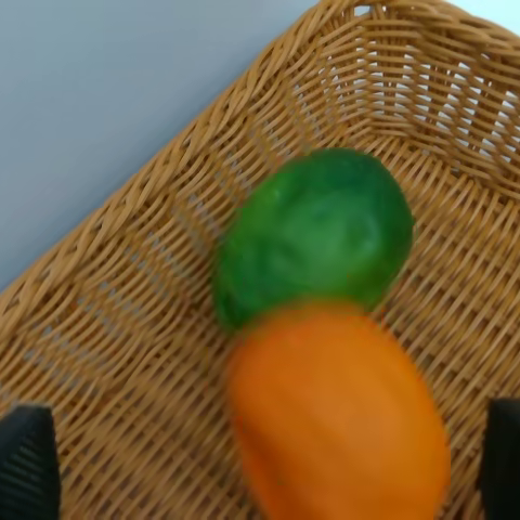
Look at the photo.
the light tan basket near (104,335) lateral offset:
left by 6 centimeters
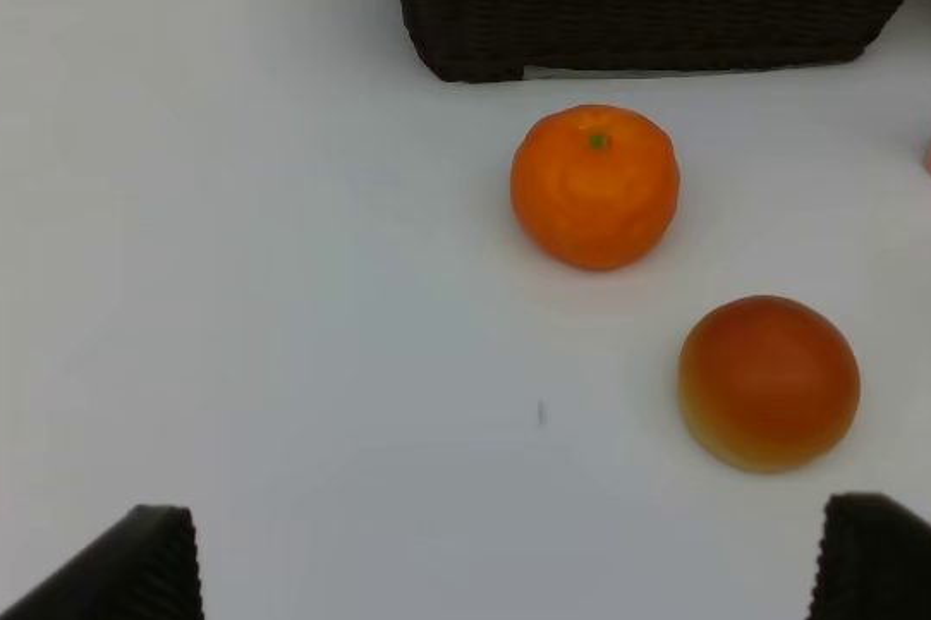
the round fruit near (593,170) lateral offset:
right by 4 centimeters
